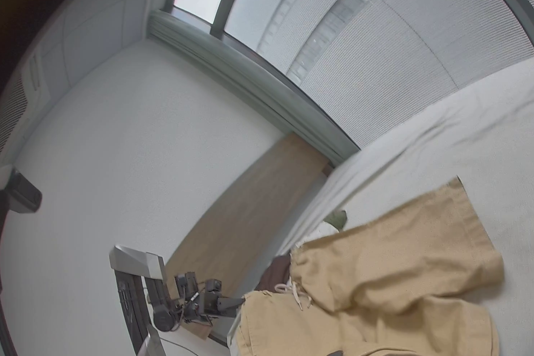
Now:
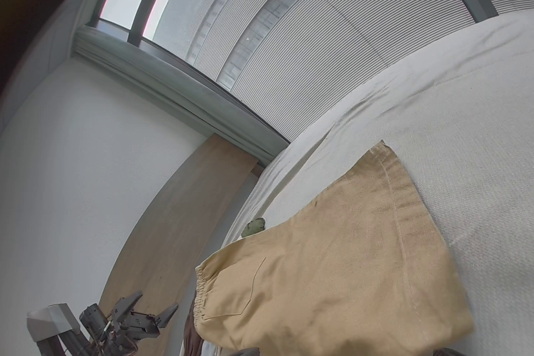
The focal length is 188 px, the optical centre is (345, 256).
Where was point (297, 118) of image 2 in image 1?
[365, 124]
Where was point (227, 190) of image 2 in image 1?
[300, 183]
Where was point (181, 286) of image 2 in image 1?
[249, 258]
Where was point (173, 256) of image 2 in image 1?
[247, 232]
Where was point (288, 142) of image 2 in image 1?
[358, 147]
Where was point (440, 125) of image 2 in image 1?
[496, 163]
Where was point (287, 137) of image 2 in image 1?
[356, 142]
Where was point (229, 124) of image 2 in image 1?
[307, 125]
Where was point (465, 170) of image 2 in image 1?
[507, 197]
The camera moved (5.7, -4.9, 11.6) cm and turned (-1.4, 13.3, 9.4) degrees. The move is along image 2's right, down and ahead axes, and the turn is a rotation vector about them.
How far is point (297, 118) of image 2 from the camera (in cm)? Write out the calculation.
In image 1: (365, 124)
Lens distortion: too large to triangulate
Depth by eye ~ 100.5 cm
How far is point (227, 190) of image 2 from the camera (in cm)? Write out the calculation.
In image 1: (300, 183)
Lens distortion: too large to triangulate
Depth by eye ~ 101.7 cm
